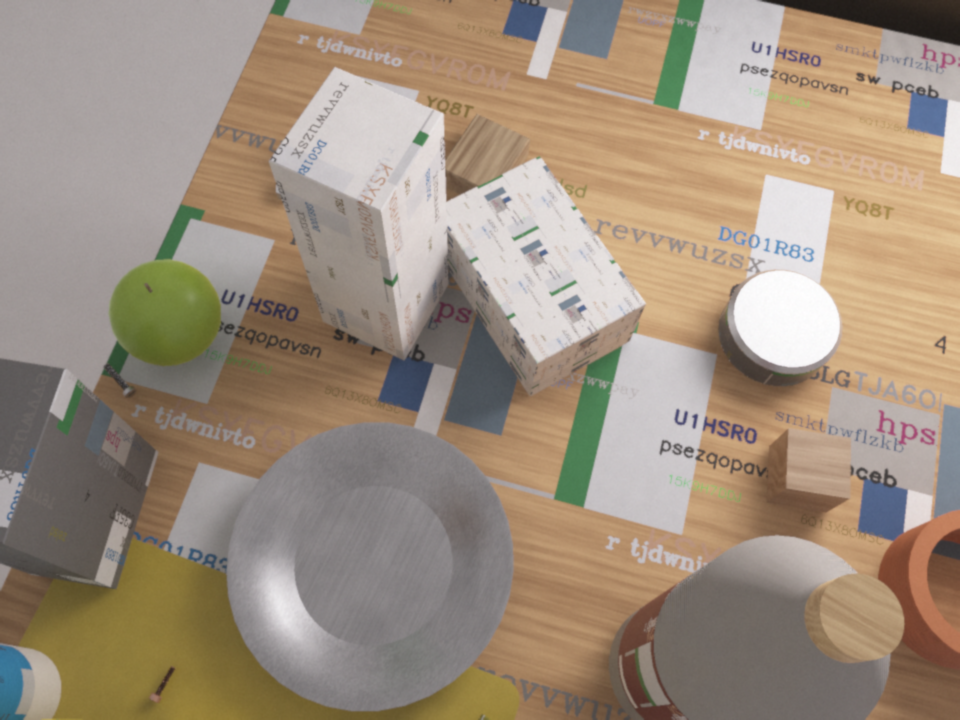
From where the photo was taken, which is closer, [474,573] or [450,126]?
[474,573]

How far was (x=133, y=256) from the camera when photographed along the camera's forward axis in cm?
159.2

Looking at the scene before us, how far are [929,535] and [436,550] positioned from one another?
0.329 m

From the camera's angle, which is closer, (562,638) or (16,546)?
(16,546)

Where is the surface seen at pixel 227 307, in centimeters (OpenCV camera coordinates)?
(-19.5, -4.1, 70.8)

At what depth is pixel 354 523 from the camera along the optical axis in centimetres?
64.2

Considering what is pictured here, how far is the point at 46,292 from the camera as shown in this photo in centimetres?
156.4

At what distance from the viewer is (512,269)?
649 mm

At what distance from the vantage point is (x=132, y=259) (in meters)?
1.590

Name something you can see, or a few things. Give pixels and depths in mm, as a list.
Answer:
- box (538,275): 647 mm

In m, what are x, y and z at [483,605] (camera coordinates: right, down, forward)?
(0.002, 0.164, 0.610)

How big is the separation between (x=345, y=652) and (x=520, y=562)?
13.3 cm

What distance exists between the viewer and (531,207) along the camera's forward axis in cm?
66.8

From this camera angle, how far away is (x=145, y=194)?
163.9 centimetres

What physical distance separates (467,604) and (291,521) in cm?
13.5

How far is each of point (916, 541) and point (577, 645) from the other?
23.4cm

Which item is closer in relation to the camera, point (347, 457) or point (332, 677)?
point (332, 677)

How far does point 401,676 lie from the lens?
595 mm
